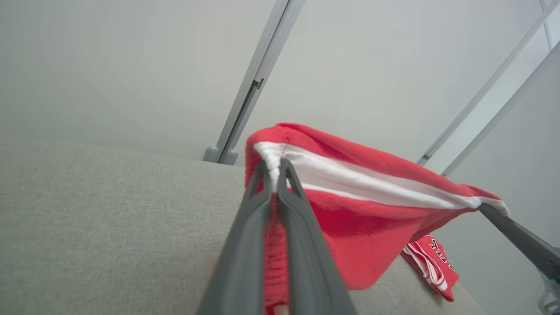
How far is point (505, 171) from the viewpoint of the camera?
951mm

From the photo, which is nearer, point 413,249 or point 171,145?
point 413,249

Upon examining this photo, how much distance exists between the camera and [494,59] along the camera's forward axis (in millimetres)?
937

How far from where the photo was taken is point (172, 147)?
0.646m

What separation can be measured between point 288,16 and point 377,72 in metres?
0.384

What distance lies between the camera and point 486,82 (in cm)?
100.8

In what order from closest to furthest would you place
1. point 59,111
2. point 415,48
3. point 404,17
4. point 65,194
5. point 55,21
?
1. point 65,194
2. point 55,21
3. point 59,111
4. point 404,17
5. point 415,48

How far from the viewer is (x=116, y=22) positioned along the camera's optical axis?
1.435ft

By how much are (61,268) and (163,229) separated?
9.3 cm

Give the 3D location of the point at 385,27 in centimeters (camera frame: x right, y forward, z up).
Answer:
(33.2, 66.4, 38.7)

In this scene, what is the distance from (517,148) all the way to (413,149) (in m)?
0.434

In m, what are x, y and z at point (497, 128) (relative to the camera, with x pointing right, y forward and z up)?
(1.064, 1.005, 0.106)

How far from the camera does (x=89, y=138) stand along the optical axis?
54.3 cm

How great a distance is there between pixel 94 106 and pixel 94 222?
429 mm

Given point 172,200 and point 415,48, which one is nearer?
point 172,200

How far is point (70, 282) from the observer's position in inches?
6.65

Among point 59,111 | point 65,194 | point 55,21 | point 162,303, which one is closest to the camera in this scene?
point 162,303

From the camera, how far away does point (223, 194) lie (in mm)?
349

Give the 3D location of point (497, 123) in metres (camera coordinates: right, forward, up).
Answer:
(1.064, 1.002, 0.131)

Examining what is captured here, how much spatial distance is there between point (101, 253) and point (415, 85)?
1.039 metres

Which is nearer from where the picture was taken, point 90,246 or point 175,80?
point 90,246

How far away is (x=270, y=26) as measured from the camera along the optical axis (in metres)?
0.553

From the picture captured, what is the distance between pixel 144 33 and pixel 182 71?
0.361 feet
